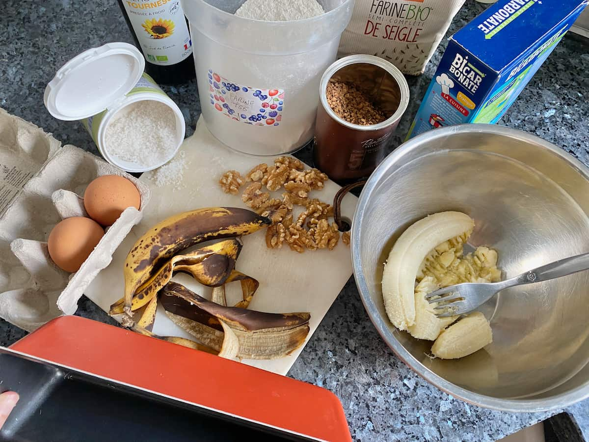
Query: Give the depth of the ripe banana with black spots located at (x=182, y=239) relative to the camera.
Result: Depth: 21.6 in.
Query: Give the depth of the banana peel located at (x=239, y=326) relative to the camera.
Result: Depth: 20.7 in.
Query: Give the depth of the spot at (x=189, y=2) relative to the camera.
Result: Depth: 20.2 in.
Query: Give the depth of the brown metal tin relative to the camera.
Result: Depth: 21.6 in.
